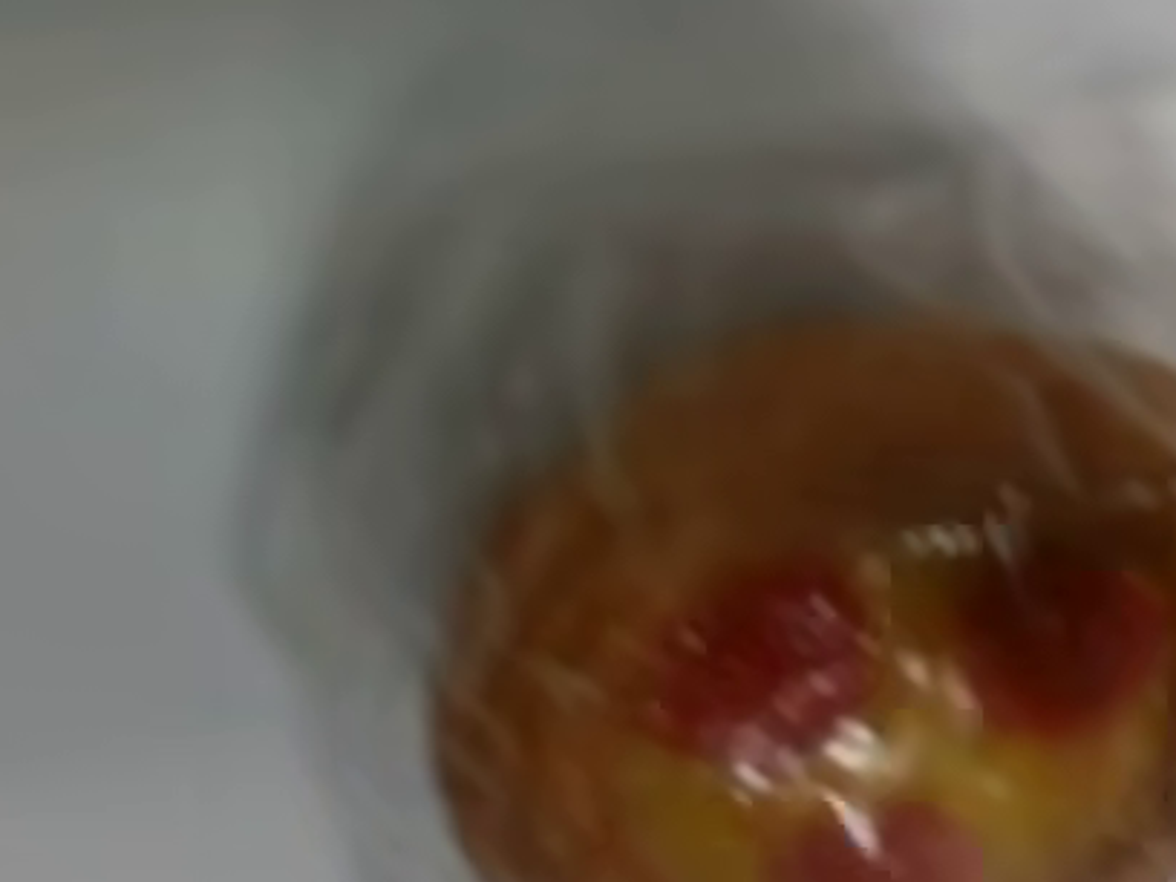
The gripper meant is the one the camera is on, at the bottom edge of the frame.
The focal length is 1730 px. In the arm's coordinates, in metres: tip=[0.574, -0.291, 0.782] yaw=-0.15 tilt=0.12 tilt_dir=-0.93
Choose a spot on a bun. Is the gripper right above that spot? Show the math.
Bun: pixel (886, 661)
Spot straight below the gripper: (558, 706)
Gap right in the picture ~ 0.025 m
Gap up in the picture ~ 0.004 m
Picture right, in the arm's axes = (cos(yaw), sin(yaw)) = (cos(-0.15), sin(-0.15)) = (0.989, -0.149)
Picture up, in the arm's axes = (-sin(yaw), cos(yaw)) = (0.149, 0.989)
Move = gap right * picture right + gap up * picture up = 0.025 * (0.989, -0.149) + 0.004 * (0.149, 0.989) = (0.025, 0.000) m
Goal = tip + move = (0.574, -0.291) + (0.025, 0.000) = (0.599, -0.291) m
Length of the move = sqrt(0.025**2 + 0.000**2) = 0.025 m
Lined up (within 0.02 m)? 0.025 >= 0.02, so no
